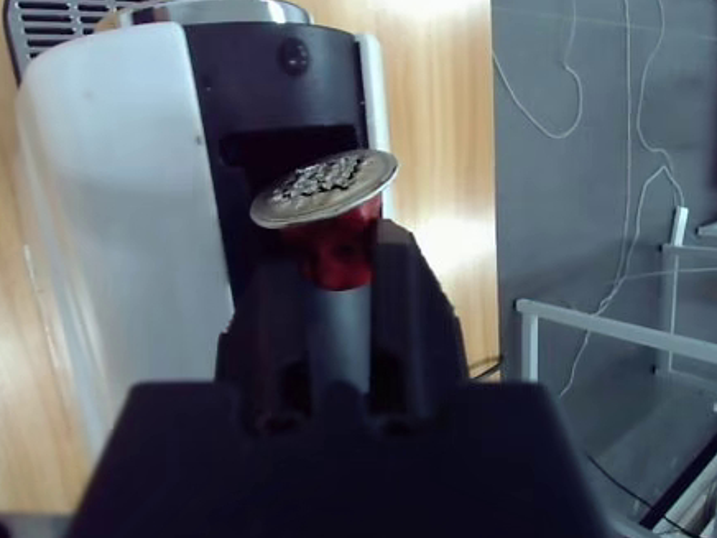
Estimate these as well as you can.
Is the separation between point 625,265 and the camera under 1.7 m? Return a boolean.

false

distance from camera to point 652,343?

1.47 m

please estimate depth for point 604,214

2.17 m

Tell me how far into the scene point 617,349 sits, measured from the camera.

2.44 m

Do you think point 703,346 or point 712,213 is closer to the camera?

point 703,346

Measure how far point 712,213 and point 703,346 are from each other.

2.01 m

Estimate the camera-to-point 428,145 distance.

0.45 m

